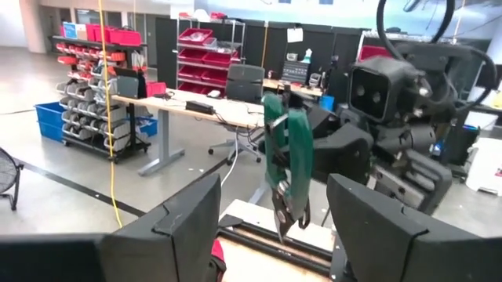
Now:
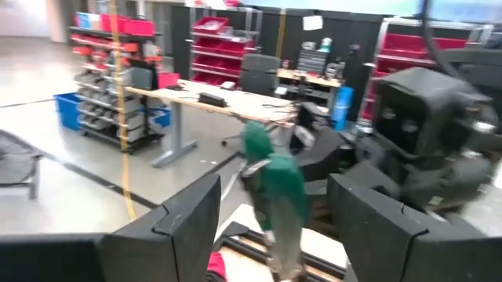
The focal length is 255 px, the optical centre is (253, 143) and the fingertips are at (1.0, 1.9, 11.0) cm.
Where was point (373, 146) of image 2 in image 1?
[351, 114]
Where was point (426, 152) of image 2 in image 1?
[388, 114]
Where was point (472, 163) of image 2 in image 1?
[421, 128]
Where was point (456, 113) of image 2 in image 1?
[407, 84]
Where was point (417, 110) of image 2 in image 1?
[380, 84]
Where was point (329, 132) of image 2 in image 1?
[317, 108]
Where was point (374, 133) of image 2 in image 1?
[350, 107]
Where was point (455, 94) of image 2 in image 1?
[405, 71]
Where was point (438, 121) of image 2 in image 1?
[395, 91]
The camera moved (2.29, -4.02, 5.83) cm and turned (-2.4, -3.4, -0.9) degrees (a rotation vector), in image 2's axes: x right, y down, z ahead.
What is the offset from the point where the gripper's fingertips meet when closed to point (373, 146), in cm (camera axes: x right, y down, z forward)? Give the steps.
Same point in image 1: (351, 114)
Lens distortion: small
Without the rotation = (351, 114) rotated by (2.4, 3.4, 0.9) degrees = (370, 104)
Shift in y = 104 - 146 = -42 px
Pixels from centre = 104 - 143 = -39 px
Depth = (focal length * move down - pixels from centre * move ahead) / shift = (255 * (-4.02) - (-39) * 5.83) / (-42) = (-1025.1 - (-227.37)) / (-42) = -797.73 / (-42) = 19.0 cm
Right of the camera = (x - centre x) * depth / focal length = (373 - 253) * 19.0 / 255 = 8.9 cm
Down from the camera = (y - centre y) * depth / focal length = (146 - 143) * 19.0 / 255 = 0.2 cm
From the fingertips = (right, down, depth) - fingertips = (8.9, 0.2, 19.0) - (1.0, 1.9, 11.0) = (7.9, -1.7, 8.0) cm
Would closing now pinch that exact spot? no
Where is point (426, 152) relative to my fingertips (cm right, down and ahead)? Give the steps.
Same point in image 1: (388, 114)
Lens distortion: small
Without the rotation = (388, 114) rotated by (2.4, 3.4, 0.9) degrees = (409, 104)
Shift in y = 104 - 152 = -48 px
Pixels from centre = 104 - 143 = -39 px
Depth = (focal length * move down - pixels from centre * move ahead) / shift = (255 * (-4.02) - (-39) * 5.83) / (-48) = (-1025.1 - (-227.37)) / (-48) = -797.73 / (-48) = 16.6 cm
Right of the camera ~ 11.4 cm
Down from the camera ~ 0.6 cm
From the fingertips = (right, down, depth) - fingertips = (11.4, 0.6, 16.6) - (1.0, 1.9, 11.0) = (10.4, -1.3, 5.6) cm
Would closing now pinch that exact spot? no
